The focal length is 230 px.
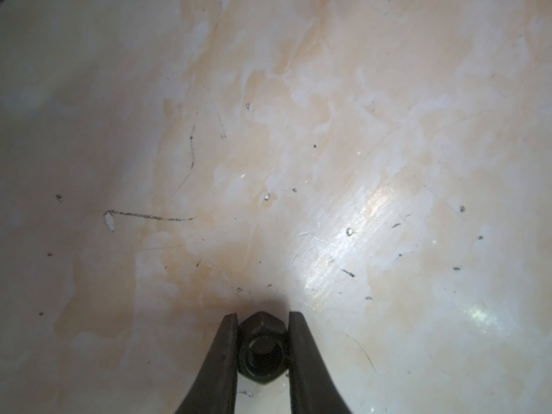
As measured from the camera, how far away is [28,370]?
90mm

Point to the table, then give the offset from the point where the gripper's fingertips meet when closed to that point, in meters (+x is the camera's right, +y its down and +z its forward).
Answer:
(284, 143), offset (0.011, -0.073, 0.003)

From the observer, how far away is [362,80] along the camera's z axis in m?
0.101

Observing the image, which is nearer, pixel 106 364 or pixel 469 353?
pixel 106 364

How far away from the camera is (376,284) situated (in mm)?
109

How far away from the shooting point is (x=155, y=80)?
3.49 inches

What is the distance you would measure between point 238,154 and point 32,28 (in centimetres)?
9.1

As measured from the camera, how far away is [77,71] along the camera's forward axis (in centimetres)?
8.4

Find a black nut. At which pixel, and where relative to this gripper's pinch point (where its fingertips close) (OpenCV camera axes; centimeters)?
[260,349], offset (0.1, 0.6, -0.1)

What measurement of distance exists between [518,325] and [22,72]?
0.241 meters

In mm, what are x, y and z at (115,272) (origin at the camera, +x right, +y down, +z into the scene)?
(-66, 25, 92)

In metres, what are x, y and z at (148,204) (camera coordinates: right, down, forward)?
(-0.053, -0.001, 0.092)

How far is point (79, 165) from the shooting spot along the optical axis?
8.7 centimetres

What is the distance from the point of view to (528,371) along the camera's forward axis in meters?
0.125

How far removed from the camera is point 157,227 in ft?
0.305

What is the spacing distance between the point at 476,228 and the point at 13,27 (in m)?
0.211

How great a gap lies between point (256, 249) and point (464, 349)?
11.0 cm

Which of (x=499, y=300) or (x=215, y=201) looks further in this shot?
(x=499, y=300)

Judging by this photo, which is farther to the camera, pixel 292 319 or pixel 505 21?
pixel 505 21
